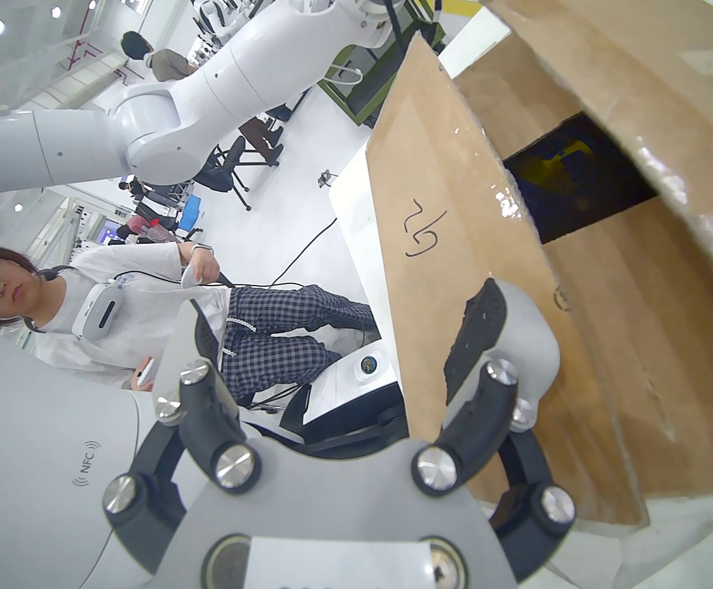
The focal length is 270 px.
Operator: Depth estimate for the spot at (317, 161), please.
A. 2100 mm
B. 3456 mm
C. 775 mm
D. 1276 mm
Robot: A
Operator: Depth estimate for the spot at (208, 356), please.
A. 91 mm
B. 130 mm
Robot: A
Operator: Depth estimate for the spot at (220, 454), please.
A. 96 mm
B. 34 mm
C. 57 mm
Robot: C
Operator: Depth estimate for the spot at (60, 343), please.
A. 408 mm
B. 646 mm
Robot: B
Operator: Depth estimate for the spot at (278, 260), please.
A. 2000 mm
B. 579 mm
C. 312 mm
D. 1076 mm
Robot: A
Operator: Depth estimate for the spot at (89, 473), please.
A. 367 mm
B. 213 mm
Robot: B
